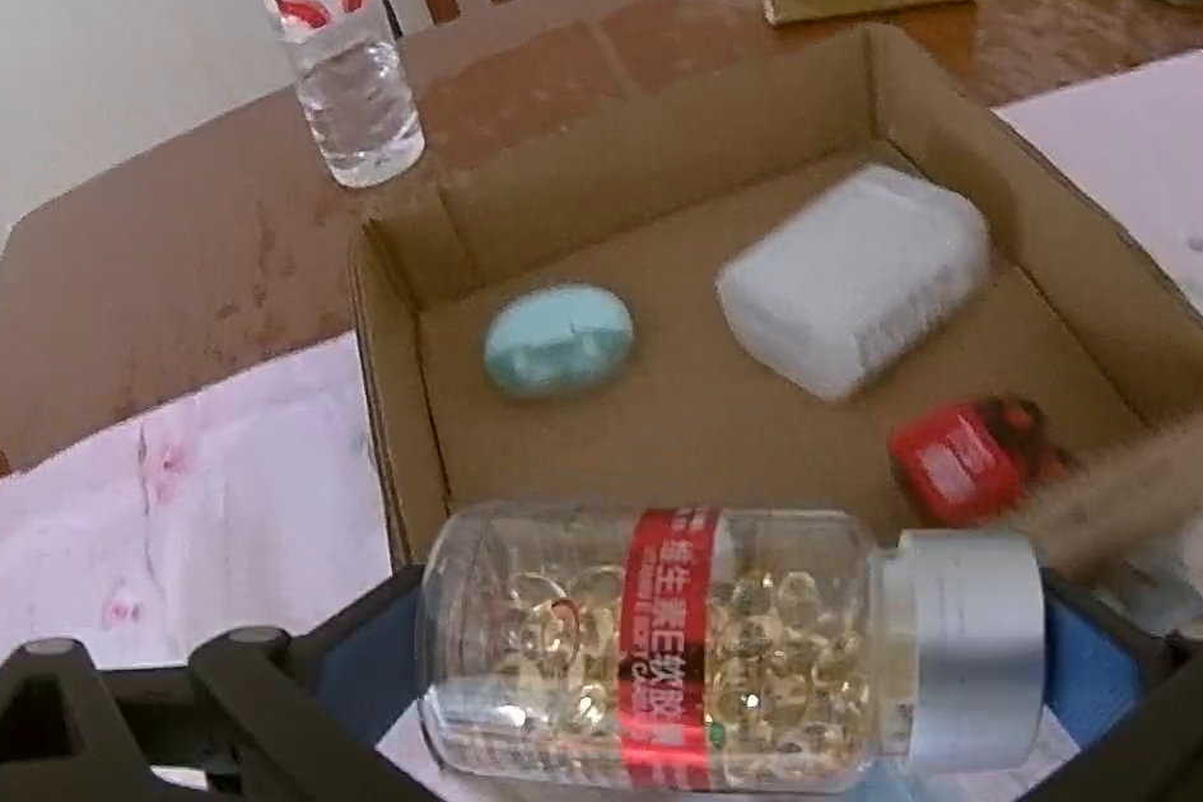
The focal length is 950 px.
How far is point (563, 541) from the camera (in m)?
0.128
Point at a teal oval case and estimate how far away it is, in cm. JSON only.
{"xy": [563, 340], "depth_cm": 35.3}
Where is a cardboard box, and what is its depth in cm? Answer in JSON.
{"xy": [654, 190], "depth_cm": 42.0}
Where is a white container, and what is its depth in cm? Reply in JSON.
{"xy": [887, 253], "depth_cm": 32.9}
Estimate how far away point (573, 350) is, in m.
0.354
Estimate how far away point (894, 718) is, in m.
0.119
